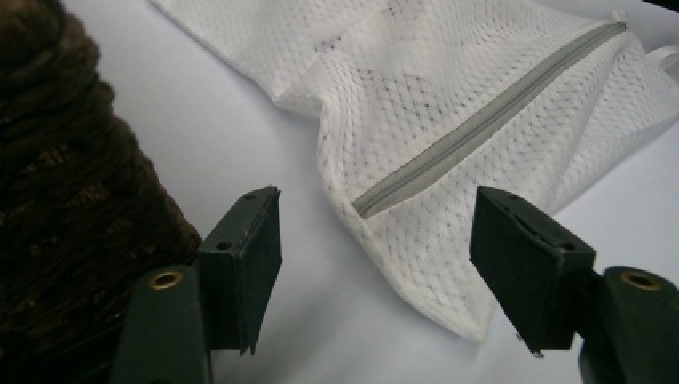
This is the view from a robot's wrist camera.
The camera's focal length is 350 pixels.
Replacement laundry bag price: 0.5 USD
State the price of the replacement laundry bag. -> 0.5 USD
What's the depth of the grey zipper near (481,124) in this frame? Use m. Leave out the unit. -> 0.207
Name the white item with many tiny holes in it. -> a mesh bag
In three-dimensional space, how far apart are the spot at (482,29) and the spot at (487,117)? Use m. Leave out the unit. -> 0.090
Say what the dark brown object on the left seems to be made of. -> woven cord or wicker-like fiber
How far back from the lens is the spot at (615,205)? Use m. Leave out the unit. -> 0.193
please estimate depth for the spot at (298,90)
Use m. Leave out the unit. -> 0.213
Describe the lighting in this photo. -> dim and soft, with dark areas on the left
